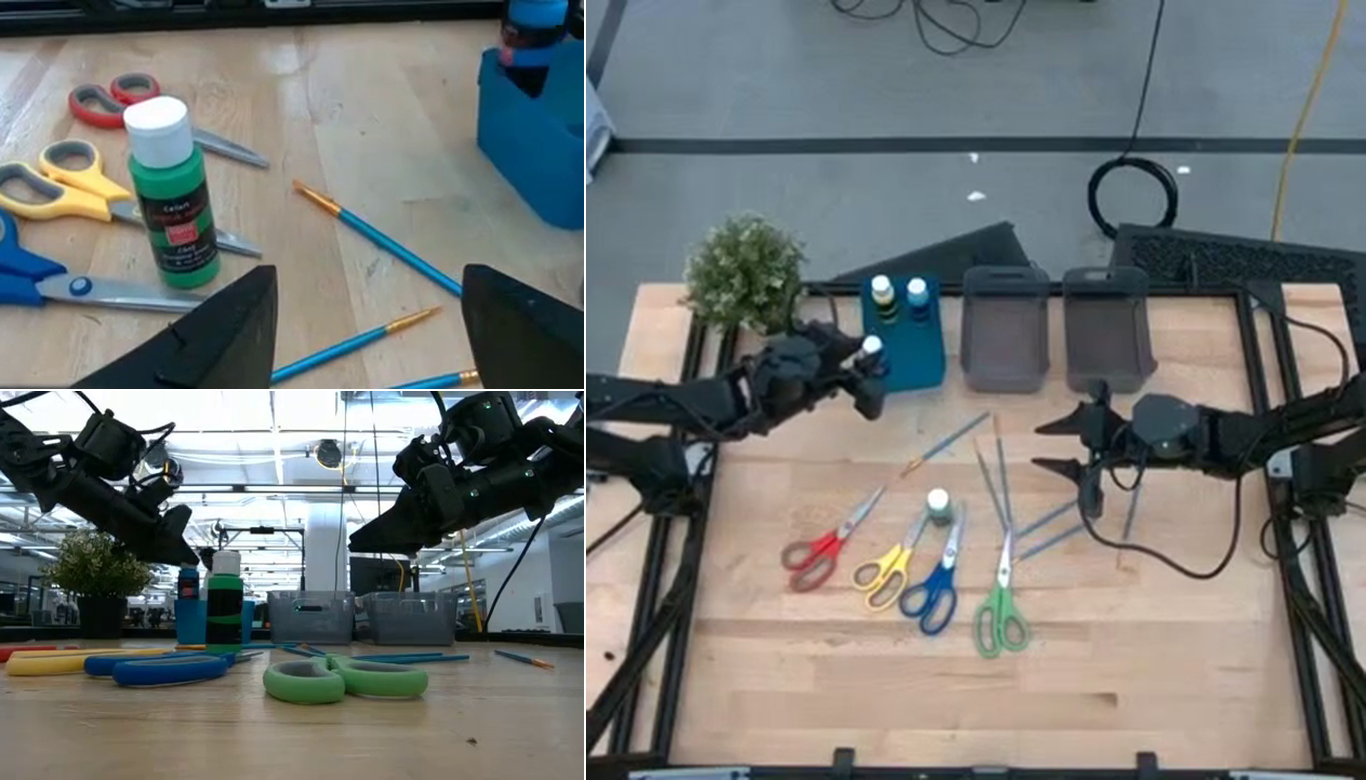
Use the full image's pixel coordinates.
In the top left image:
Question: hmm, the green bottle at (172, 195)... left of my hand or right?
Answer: left

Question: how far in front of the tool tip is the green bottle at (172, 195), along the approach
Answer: 11.9 cm

